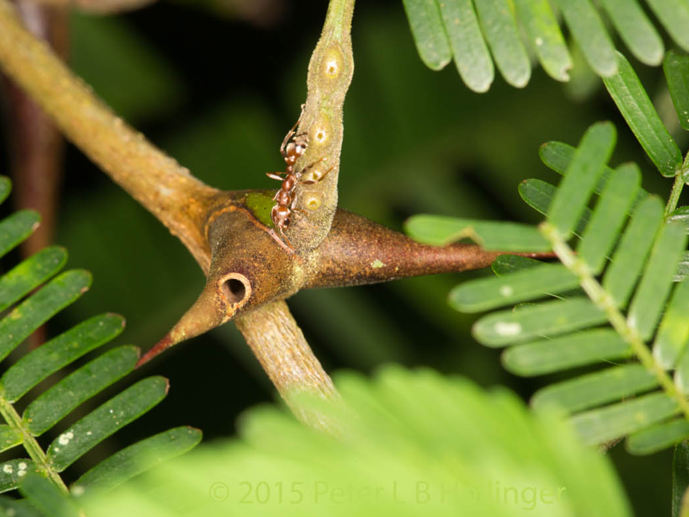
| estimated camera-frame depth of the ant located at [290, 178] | 77 mm |
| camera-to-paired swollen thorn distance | 76 mm |
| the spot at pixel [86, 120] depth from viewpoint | 93 mm |
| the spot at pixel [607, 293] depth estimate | 66 mm |
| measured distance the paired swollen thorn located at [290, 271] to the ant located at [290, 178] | 6 mm |
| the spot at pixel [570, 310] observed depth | 65 mm |
